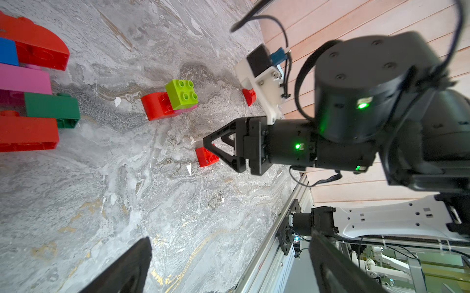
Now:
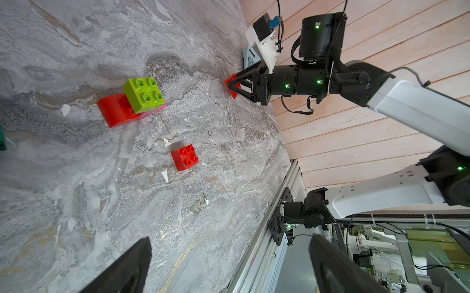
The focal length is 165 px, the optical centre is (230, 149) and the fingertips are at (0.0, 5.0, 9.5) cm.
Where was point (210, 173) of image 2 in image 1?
[226, 174]
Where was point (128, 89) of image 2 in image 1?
[170, 87]
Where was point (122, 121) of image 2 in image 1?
[159, 116]
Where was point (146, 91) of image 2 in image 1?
[185, 91]
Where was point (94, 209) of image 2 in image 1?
[131, 189]
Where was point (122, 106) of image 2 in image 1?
[161, 103]
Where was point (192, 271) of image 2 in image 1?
[206, 263]
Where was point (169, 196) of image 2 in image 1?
[191, 188]
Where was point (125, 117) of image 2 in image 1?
[162, 113]
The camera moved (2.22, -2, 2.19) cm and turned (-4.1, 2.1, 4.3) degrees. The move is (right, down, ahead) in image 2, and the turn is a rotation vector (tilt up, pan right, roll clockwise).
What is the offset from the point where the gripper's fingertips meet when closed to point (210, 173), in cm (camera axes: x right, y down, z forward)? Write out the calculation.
In image 1: (226, 174)
Lens distortion: small, but non-square pixels can throw off triangulation
Depth by eye: about 31.9 cm
Right of the camera: about -4.0 cm
Down from the camera: about 4.4 cm
Offset = (right, down, depth) - fingertips = (-4.0, 4.4, 31.9) - (0.0, 5.0, 9.5) = (-4.0, -0.6, 22.4) cm
Between the fingers? no
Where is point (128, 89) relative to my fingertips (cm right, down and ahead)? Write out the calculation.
In image 1: (170, 87)
Lens distortion: small
Corrected for the turn = (170, 87) rotated by (4.1, -2.1, -4.3) degrees = (156, 77)
Parallax in x = 156 - 128 = 28 px
Pixels from centre = 156 - 230 = -74 px
Depth = (focal length * move right - pixels from centre * move ahead) / parallax = (165 * 2.22 - (-74) * 2.19) / 28 = (366.3 - (-162.06)) / 28 = 528.36 / 28 = 18.9 cm
Right of the camera: about -11.8 cm
Down from the camera: about -6.6 cm
Offset = (right, down, depth) - fingertips = (-11.8, -6.6, 18.9) - (0.0, 5.0, 9.5) = (-11.8, -11.6, 9.4) cm
Between the fingers? no
